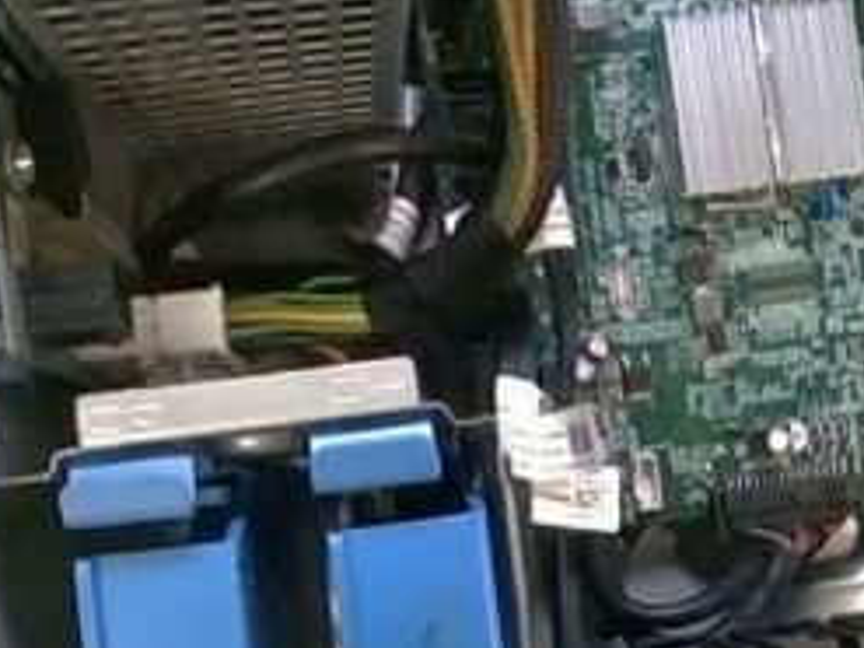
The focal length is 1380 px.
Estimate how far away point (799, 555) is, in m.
0.31
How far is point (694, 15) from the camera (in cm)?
31.3
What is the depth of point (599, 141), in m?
0.32
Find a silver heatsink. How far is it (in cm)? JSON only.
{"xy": [767, 68], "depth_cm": 31.2}
